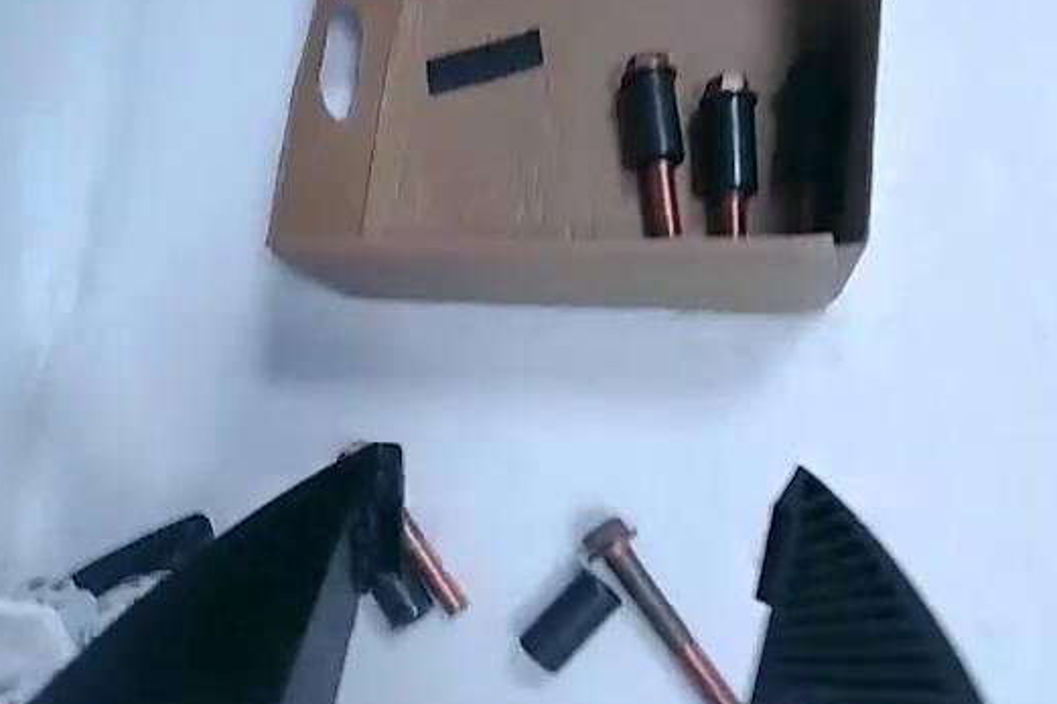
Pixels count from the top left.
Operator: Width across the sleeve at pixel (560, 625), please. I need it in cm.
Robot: 1.6 cm
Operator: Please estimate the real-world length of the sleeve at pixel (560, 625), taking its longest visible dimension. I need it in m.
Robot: 0.036 m
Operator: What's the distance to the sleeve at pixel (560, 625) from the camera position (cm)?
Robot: 30.4 cm
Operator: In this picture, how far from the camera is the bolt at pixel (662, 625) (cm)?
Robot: 29.6 cm
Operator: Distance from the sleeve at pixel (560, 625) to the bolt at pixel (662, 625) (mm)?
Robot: 33 mm
